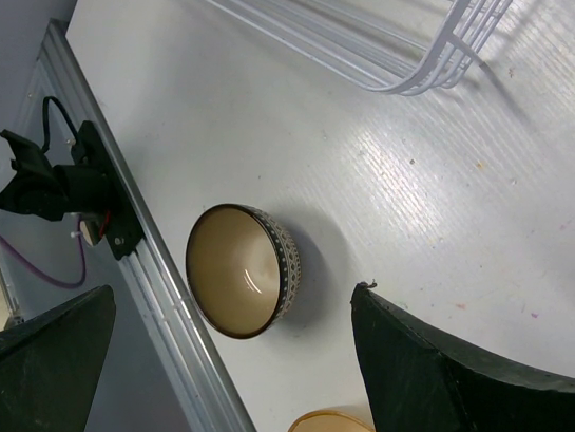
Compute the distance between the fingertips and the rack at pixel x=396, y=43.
23.9cm

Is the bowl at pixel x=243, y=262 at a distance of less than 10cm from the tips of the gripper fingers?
no

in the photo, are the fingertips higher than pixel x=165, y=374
yes

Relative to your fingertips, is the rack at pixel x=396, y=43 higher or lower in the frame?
higher

